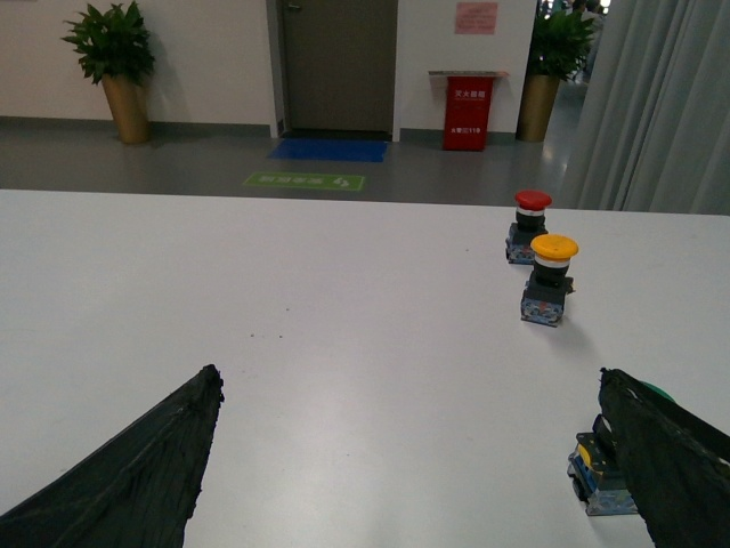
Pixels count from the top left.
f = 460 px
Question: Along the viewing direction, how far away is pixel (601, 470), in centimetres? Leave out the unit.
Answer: 22.5

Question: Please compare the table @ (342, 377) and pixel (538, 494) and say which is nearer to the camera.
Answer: pixel (538, 494)

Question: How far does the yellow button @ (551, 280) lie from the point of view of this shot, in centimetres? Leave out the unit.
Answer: 37.8

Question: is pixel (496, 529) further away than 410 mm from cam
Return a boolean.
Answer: false

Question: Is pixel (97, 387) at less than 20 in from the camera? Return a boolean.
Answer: true

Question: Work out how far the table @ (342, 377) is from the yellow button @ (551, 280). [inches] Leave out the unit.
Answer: 7.5

